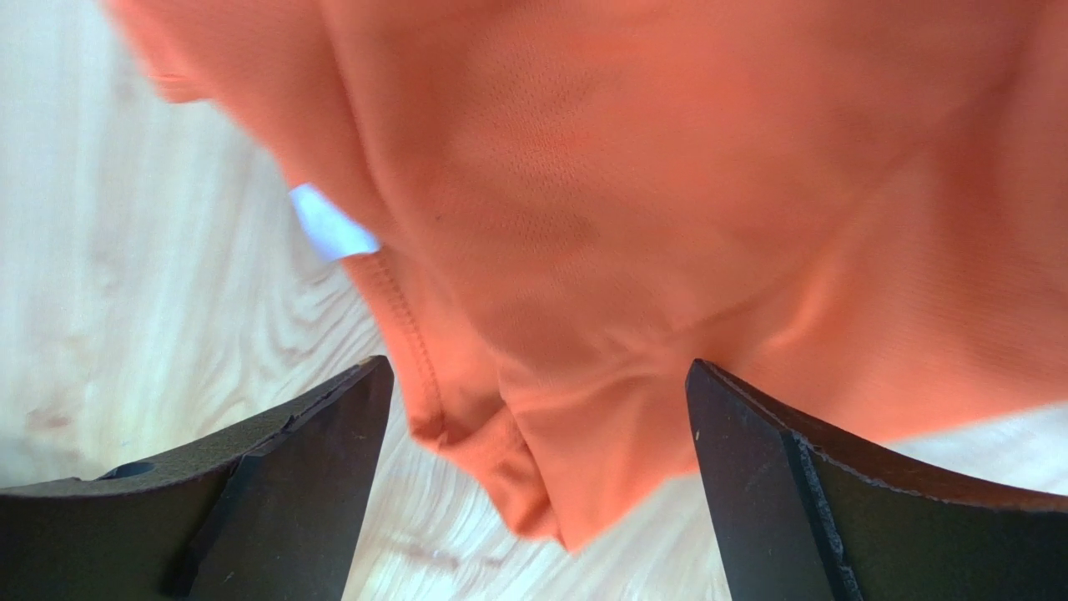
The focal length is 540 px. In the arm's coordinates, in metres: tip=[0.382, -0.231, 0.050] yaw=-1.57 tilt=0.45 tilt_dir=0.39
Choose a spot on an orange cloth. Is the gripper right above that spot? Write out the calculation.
Orange cloth: pixel (662, 182)
Spot straight below the gripper: (548, 348)
Offset right in the image ≈ 0.028 m
Offset up in the image ≈ 0.049 m
Image right, in the arm's axes = (cos(yaw), sin(yaw)) = (cos(-1.57), sin(-1.57)) = (0.001, -1.000)
Image up, in the arm's axes = (-sin(yaw), cos(yaw)) = (1.000, 0.001)
Move = offset right * image right + offset up * image up = 0.028 * (0.001, -1.000) + 0.049 * (1.000, 0.001) = (0.049, -0.028) m
New position = tip + move = (0.382, -0.231) + (0.049, -0.028) = (0.431, -0.259) m
Length of the move = sqrt(0.049^2 + (-0.028)^2) = 0.056 m
Lined up (within 0.02 m)? 0.056 >= 0.02, so no
